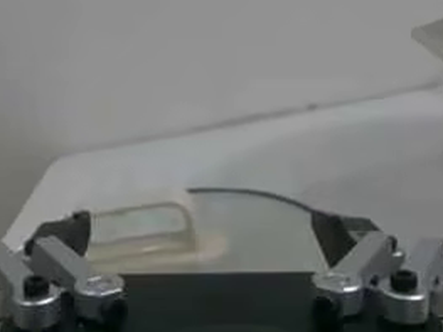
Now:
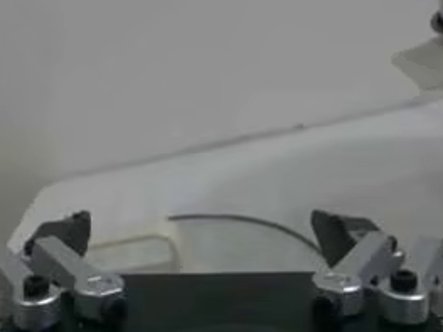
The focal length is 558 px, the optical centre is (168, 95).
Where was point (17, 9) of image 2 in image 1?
out of view
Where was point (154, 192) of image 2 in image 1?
[164, 167]
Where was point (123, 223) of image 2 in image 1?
[134, 192]
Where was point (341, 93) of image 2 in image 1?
[354, 74]
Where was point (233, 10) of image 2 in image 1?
out of view
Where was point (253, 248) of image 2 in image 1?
[264, 221]
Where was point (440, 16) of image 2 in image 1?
out of view
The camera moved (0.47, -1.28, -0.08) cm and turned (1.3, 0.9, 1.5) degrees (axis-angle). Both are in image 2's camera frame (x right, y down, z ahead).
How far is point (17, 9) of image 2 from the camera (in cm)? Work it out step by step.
In image 1: out of view, so can't triangulate
Depth ~ 66.0 cm
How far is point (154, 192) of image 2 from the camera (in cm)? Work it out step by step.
In image 1: (164, 167)
Lens distortion: small
Corrected for the turn = (164, 167) rotated by (-1.3, -0.9, -1.5) degrees = (157, 180)
Shift in y = 180 - 192 = -12 px
Pixels from centre = 180 - 95 = 85 px
Depth = (focal length * move down - pixels from centre * move ahead) / shift = (558 * (-1.28) - 85 * (-0.08)) / (-12) = (-714.24 - (-6.8)) / (-12) = -707.44 / (-12) = 59.0 cm
